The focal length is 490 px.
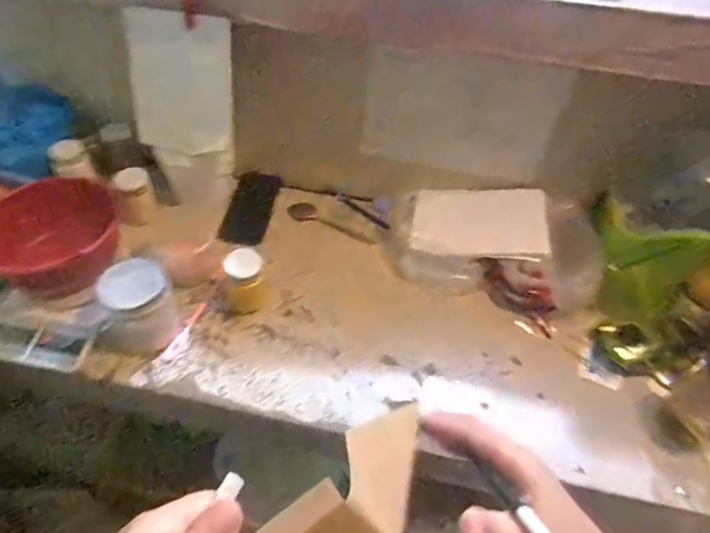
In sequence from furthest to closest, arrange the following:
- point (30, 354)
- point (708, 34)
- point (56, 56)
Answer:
point (56, 56) → point (30, 354) → point (708, 34)

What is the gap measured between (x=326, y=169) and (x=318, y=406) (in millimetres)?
407

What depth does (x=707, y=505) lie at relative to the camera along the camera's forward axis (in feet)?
2.081

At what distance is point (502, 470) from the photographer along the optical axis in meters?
0.370

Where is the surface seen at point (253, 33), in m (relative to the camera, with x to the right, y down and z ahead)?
(-0.155, -0.357, 0.720)

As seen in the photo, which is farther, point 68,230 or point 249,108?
point 249,108

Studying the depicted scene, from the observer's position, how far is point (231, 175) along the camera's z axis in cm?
84.6

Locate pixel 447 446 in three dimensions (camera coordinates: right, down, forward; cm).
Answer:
(6.8, 13.2, 38.4)

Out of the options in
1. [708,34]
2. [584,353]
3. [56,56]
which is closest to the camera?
[708,34]

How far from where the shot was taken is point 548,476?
14.51 inches

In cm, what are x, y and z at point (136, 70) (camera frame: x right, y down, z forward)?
(-33.4, -29.9, 71.3)

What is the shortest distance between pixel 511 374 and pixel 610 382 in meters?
0.134

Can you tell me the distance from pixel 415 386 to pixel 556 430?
0.186 metres

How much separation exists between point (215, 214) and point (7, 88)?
0.442 meters

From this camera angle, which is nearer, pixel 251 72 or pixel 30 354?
pixel 30 354

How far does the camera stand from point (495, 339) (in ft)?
2.501

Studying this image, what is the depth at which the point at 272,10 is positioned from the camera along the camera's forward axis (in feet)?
2.202

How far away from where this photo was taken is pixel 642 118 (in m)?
0.675

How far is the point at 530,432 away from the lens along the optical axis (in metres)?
0.673

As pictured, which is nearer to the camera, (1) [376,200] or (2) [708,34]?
(2) [708,34]

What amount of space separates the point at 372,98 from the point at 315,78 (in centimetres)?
9.9

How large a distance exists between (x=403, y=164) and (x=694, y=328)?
1.673 ft

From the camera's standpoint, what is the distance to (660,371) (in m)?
0.717
